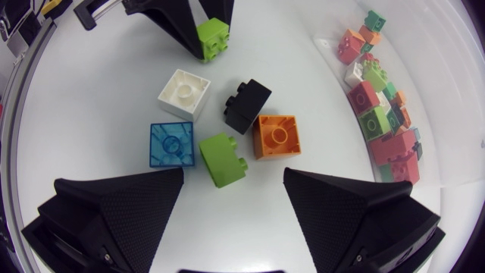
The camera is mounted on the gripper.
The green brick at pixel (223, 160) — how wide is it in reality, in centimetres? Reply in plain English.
It's about 2.0 cm across.
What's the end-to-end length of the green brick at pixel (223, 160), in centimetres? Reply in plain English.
Around 3.1 cm, longest side.
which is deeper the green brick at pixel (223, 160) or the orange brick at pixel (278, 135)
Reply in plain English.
The orange brick is the farther one.
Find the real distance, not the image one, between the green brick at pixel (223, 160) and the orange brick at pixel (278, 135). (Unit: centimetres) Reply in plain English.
My estimate is 5.2 cm.
